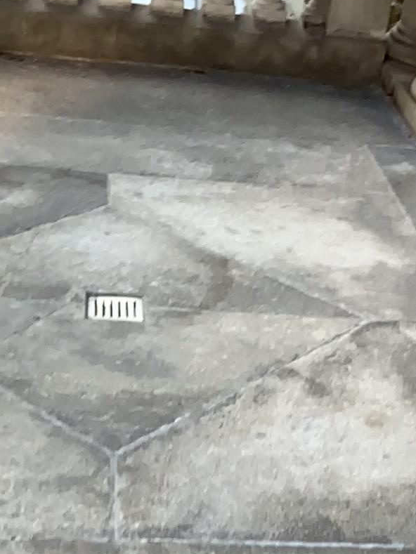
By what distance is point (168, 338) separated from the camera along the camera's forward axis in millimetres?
2833

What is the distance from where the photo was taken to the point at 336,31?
5024 mm

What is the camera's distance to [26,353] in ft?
8.81

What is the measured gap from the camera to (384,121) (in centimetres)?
472

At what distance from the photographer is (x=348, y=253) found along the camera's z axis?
3.44 m

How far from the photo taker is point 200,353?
2.77 metres

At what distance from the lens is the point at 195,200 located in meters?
3.73

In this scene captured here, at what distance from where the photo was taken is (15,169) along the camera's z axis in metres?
3.81

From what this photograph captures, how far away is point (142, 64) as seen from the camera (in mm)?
5045
